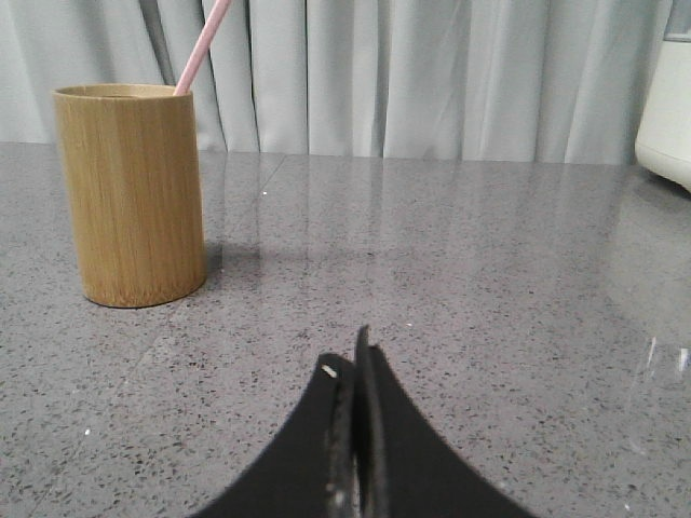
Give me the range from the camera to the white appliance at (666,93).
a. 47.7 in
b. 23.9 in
b
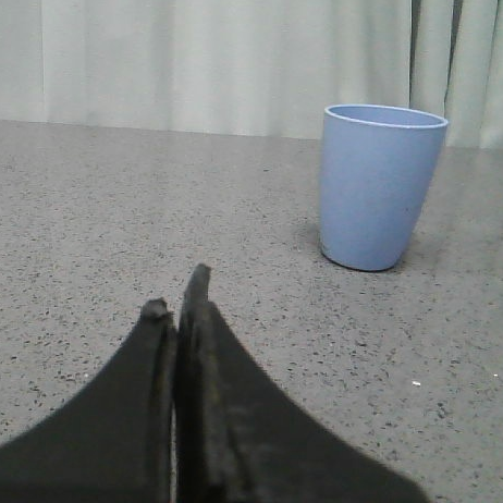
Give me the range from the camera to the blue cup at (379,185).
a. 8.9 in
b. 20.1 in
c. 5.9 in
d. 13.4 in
d
